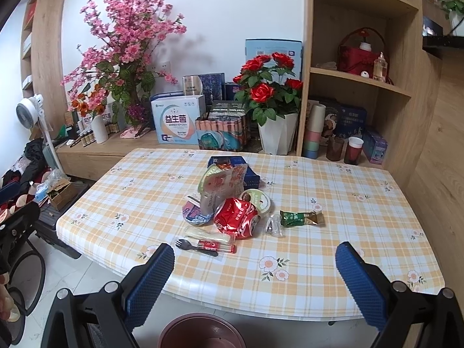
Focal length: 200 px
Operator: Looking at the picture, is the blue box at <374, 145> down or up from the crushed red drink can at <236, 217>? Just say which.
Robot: Up
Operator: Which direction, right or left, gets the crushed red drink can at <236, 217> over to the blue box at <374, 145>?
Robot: Right
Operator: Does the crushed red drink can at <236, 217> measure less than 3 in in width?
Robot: Nope
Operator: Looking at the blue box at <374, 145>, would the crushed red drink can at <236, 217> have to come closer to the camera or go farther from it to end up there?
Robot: Farther
